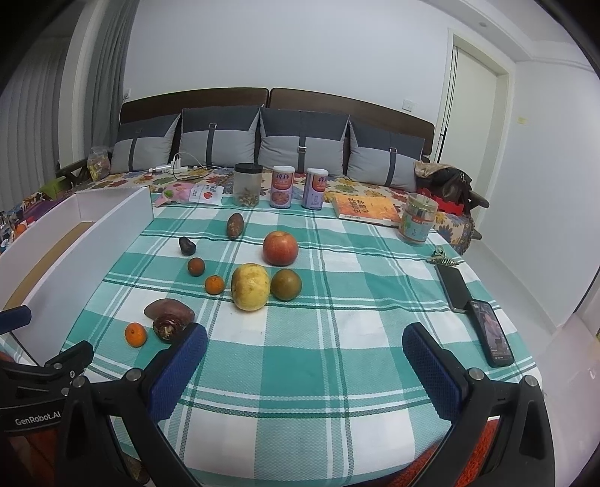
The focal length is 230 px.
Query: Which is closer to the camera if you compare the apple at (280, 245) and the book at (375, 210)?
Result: Pretty sure it's the apple.
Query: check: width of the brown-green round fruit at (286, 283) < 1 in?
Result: no
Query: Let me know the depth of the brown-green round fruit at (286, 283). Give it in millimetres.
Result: 347 mm or so.
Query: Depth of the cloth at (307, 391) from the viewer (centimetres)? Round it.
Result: About 24 cm from the camera.
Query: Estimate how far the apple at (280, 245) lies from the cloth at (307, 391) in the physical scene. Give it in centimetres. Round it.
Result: Around 25 cm.
